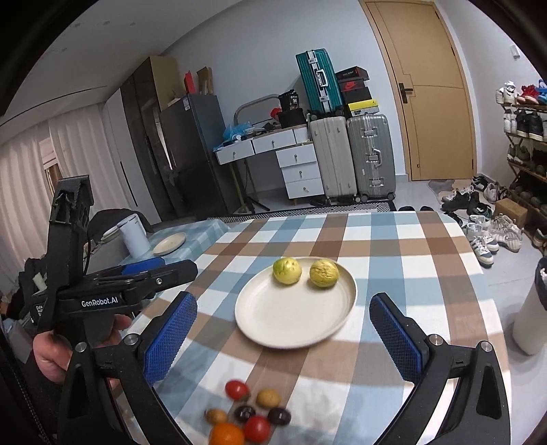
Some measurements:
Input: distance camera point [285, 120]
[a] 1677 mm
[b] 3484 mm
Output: a
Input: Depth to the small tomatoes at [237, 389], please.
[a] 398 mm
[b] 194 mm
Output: b
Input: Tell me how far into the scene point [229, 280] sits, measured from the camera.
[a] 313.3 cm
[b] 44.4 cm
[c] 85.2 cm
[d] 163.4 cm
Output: b
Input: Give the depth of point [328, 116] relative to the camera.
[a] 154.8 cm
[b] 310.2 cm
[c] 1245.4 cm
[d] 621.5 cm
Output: a
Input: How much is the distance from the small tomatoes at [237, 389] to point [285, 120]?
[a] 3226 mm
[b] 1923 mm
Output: b
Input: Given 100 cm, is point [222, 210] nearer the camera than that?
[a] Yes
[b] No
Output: b
